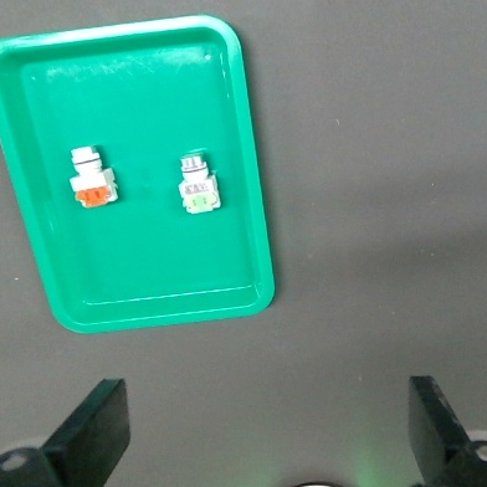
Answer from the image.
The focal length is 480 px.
Please say if the green tray seen at column 152, row 92 is on the left or right of the tool. For the green tray seen at column 152, row 92, it's left.
Compute the distance along the gripper's forward axis from the finger tips to the green tray seen at column 152, row 92. Still 37.0cm.
Using the camera on my hand, how far up or down is the green tray seen at column 152, row 92 from where I point? Moving 17.6cm up aligns it.
